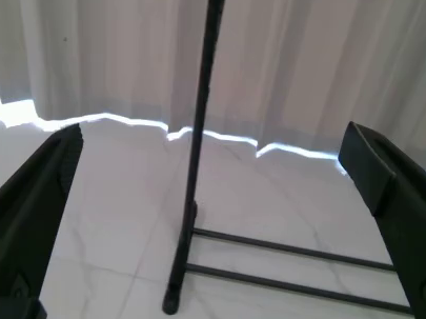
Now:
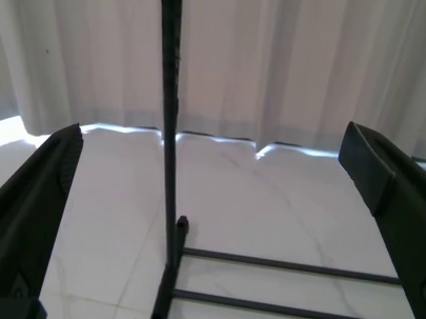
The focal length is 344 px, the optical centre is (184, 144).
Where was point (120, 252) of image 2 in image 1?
[134, 229]
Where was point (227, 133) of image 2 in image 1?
[231, 131]
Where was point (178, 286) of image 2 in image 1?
[190, 261]
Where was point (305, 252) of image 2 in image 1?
[304, 238]
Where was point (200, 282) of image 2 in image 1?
[209, 259]
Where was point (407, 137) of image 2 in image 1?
[398, 142]
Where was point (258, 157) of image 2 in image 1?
[258, 155]
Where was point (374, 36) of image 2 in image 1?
[374, 47]
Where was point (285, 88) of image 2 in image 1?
[288, 91]
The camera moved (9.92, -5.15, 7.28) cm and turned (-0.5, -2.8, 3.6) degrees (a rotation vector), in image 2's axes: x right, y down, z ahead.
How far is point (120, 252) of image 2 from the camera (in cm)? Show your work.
Same point in image 1: (134, 229)
Lens distortion: small
With the camera's turn undone = (134, 229) rotated by (0.5, 2.8, -3.6) degrees = (156, 228)
Shift in x = 156 − 120 = 36 px
Pixels from centre = 156 − 184 = -28 px
Depth = (focal length × move right − pixels from centre × move ahead) / shift = (344 × 9.92 − (-28) × 7.28) / 36 = (3412.48 − (-203.84)) / 36 = 3616.32 / 36 = 100.5 cm
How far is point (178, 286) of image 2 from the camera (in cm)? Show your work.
Same point in image 1: (190, 261)
Lens distortion: small
With the camera's turn undone = (190, 261) rotated by (0.5, 2.8, -3.6) degrees = (214, 257)
Shift in x = 214 − 178 = 36 px
Pixels from centre = 214 − 184 = 30 px
Depth = (focal length × move right − pixels from centre × move ahead) / shift = (344 × 9.92 − 30 × 7.28) / 36 = (3412.48 − 218.4) / 36 = 3194.08 / 36 = 88.7 cm
